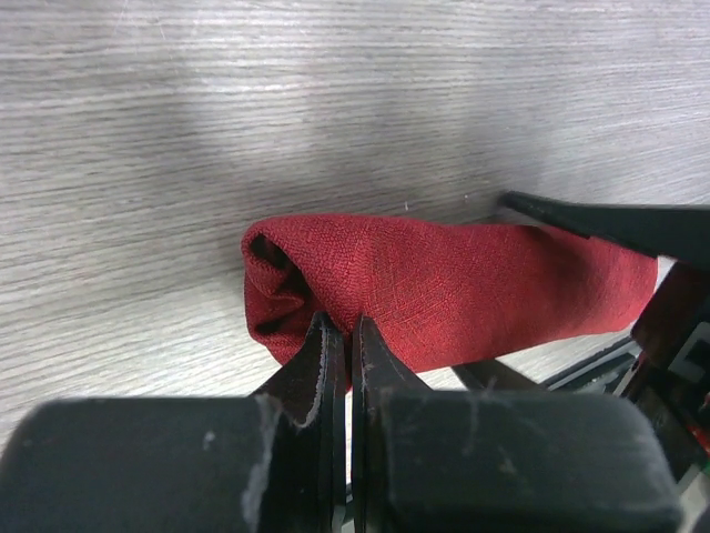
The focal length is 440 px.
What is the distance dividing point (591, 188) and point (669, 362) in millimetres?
126

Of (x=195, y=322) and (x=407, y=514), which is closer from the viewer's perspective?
(x=407, y=514)

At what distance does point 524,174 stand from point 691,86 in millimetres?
142

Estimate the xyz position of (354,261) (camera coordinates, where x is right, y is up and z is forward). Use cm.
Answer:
(-0.1, 0.2, 13.8)

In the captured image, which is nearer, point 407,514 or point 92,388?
point 407,514

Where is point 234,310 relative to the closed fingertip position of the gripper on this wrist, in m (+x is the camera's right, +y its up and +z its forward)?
(-0.043, 0.003, 0.015)

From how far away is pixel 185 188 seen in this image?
13.5cm

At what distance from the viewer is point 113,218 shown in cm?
12.8

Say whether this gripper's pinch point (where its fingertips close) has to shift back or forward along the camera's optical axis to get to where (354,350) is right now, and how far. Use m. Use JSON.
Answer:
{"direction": "back", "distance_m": 0.045}

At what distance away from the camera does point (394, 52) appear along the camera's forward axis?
0.493 ft

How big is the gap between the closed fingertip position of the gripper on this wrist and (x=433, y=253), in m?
0.04

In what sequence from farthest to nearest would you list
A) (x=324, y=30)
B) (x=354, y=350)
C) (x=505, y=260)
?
(x=505, y=260), (x=324, y=30), (x=354, y=350)

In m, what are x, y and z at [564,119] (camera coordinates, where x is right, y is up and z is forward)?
(0.103, 0.074, 0.213)

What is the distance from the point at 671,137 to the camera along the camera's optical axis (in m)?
0.28

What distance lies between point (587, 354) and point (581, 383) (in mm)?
25

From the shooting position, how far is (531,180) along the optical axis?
221mm

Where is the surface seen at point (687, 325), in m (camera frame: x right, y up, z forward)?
(0.120, -0.021, 0.157)

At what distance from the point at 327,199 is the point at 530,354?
0.22m

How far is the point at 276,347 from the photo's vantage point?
0.15 metres

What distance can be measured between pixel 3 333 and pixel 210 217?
0.224 ft

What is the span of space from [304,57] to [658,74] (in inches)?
8.39

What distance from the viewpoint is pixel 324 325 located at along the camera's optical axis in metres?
0.12

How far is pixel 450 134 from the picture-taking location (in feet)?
0.59

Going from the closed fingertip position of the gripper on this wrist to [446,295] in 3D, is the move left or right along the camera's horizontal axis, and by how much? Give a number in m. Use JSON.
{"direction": "right", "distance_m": 0.037}

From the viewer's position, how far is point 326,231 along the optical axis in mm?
138

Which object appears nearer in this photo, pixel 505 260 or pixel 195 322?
pixel 195 322

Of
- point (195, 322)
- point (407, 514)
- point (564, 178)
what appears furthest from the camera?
point (564, 178)
